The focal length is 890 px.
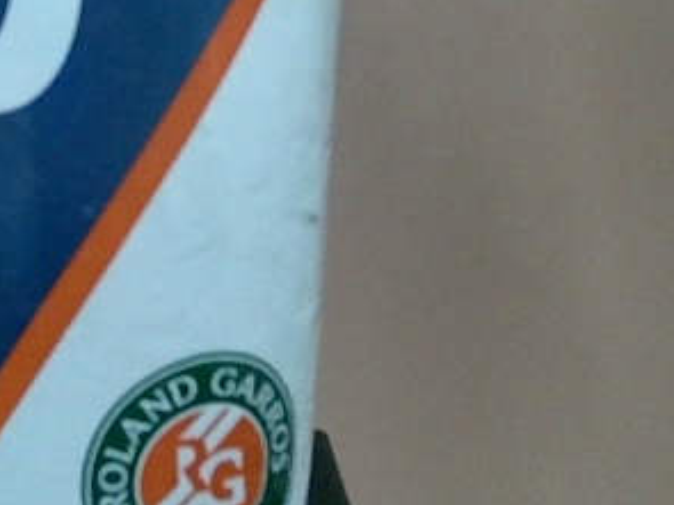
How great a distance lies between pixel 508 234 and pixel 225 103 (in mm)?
280

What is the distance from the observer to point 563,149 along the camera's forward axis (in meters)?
0.38

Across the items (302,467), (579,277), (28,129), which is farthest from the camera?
(579,277)

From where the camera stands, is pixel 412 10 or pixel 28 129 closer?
pixel 28 129

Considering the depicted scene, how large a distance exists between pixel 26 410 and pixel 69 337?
0.01 m

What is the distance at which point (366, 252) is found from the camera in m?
0.35

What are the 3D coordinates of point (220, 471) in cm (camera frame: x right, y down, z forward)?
(-1.4, 2.6, 10.9)

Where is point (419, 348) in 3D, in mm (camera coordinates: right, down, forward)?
(30, 36, 348)

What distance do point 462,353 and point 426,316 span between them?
0.02m

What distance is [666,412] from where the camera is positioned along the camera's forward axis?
0.37 metres

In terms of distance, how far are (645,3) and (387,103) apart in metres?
0.13

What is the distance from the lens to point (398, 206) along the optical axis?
1.159 feet

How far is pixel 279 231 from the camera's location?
105mm

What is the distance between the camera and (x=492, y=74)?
37.2 cm

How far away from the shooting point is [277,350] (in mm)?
110

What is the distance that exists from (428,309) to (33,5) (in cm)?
27.7

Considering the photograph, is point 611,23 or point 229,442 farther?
point 611,23

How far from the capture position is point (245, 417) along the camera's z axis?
0.11 metres

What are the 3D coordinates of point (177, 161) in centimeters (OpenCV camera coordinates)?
(-1.7, -1.0, 9.5)

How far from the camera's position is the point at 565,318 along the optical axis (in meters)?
0.37

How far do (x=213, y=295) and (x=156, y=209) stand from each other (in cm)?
1.3

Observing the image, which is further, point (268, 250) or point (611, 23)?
point (611, 23)

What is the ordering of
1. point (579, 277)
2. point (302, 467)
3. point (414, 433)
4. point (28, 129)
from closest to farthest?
point (28, 129) < point (302, 467) < point (414, 433) < point (579, 277)
